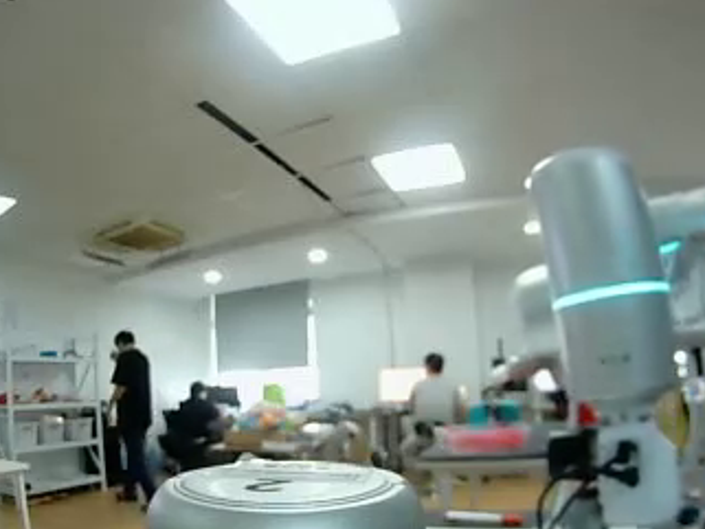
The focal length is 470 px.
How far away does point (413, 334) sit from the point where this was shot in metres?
5.38 meters.
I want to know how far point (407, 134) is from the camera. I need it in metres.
3.11 meters.
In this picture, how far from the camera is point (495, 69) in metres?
2.40 meters.
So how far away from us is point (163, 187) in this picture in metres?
3.47 meters.
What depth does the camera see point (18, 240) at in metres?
3.76 meters.
